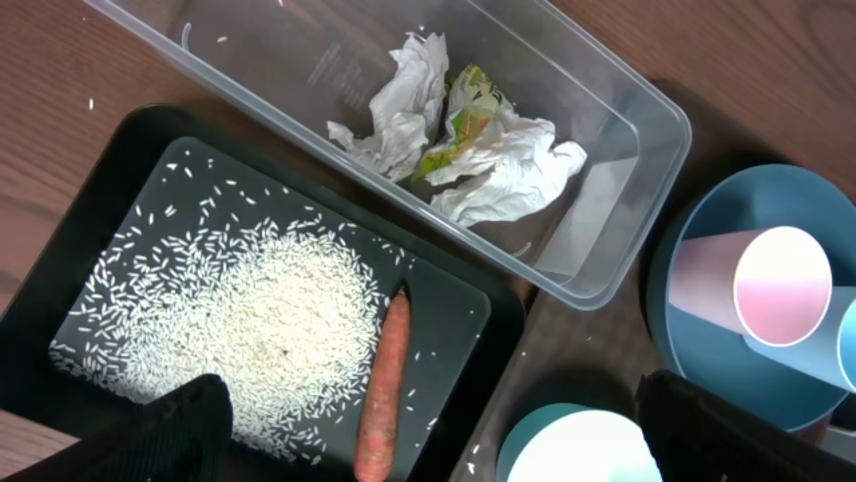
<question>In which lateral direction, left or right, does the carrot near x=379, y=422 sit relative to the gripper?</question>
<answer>left</answer>
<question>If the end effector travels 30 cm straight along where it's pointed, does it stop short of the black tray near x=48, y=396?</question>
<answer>no</answer>
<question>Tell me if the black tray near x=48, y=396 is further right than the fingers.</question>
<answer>no</answer>
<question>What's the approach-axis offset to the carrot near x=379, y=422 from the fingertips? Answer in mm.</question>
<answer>132 mm</answer>
